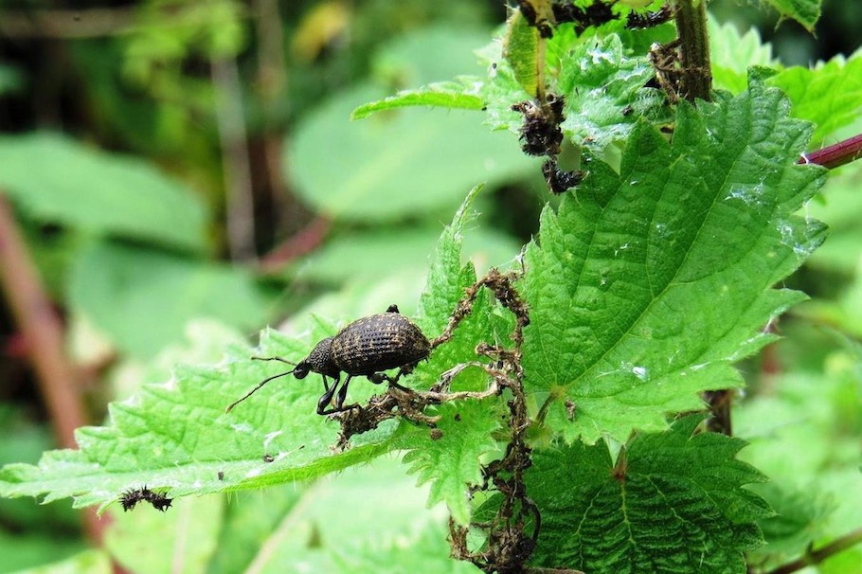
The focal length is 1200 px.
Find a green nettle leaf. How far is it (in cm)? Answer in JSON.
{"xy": [668, 266], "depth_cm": 10.9}
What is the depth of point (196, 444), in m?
0.117
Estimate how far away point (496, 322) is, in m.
0.112
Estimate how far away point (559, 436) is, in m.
0.112
